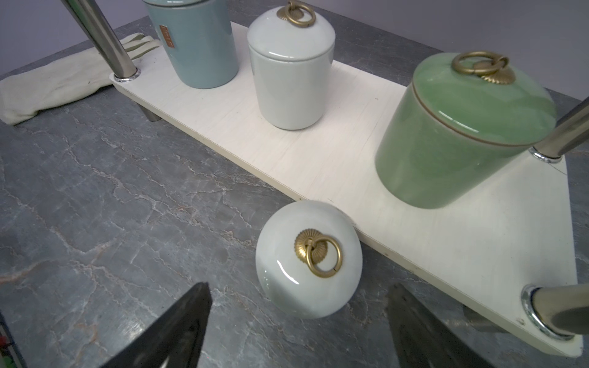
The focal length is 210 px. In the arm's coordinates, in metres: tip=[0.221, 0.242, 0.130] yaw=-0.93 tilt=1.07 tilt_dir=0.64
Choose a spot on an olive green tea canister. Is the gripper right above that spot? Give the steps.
Olive green tea canister: at (473, 113)
Spot straight below the gripper: (296, 304)
Gap right in the image ≈ 0.096 m
Gap up in the image ≈ 0.080 m
Image right, in the arm's axes = (cos(yaw), sin(yaw)) = (cos(-0.93), sin(-0.93)) = (0.598, -0.802)
Image up, in the arm's axes = (-sin(yaw), cos(yaw)) = (0.802, 0.598)
Move = gap right · image right + gap up · image up = 0.096 · (0.598, -0.802) + 0.080 · (0.802, 0.598) = (0.122, -0.029) m
Goal = tip + move = (0.221, 0.242) + (0.122, -0.029) = (0.343, 0.213) m
Distance to move = √(0.122² + (-0.029)²) = 0.125 m
Lined up (within 0.02 m)? 0.125 ≥ 0.02, so no
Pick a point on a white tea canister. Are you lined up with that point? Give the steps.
White tea canister: at (307, 249)
Spot straight below the gripper: (296, 304)
Gap right in the image ≈ 0.007 m
Gap up in the image ≈ 0.027 m
Image right, in the arm's axes = (cos(yaw), sin(yaw)) = (cos(-0.93), sin(-0.93)) = (0.598, -0.802)
Image up, in the arm's axes = (-sin(yaw), cos(yaw)) = (0.802, 0.598)
Move = gap right · image right + gap up · image up = 0.007 · (0.598, -0.802) + 0.027 · (0.802, 0.598) = (0.026, 0.011) m
Goal = tip + move = (0.221, 0.242) + (0.026, 0.011) = (0.247, 0.253) m
Distance to move = √(0.026² + 0.011²) = 0.028 m
Lined up (within 0.02 m)? 0.028 ≥ 0.02, so no
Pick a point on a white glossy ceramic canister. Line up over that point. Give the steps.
White glossy ceramic canister: at (291, 50)
Spot straight below the gripper: (296, 304)
Gap right in the image ≈ -0.006 m
Gap up in the image ≈ 0.153 m
Image right, in the arm's axes = (cos(yaw), sin(yaw)) = (cos(-0.93), sin(-0.93)) = (0.598, -0.802)
Image up, in the arm's axes = (-sin(yaw), cos(yaw)) = (0.802, 0.598)
Move = gap right · image right + gap up · image up = -0.006 · (0.598, -0.802) + 0.153 · (0.802, 0.598) = (0.119, 0.096) m
Goal = tip + move = (0.221, 0.242) + (0.119, 0.096) = (0.340, 0.338) m
Distance to move = √(0.119² + 0.096²) = 0.153 m
Lined up before the move (within 0.02 m)? 0.153 ≥ 0.02, so no
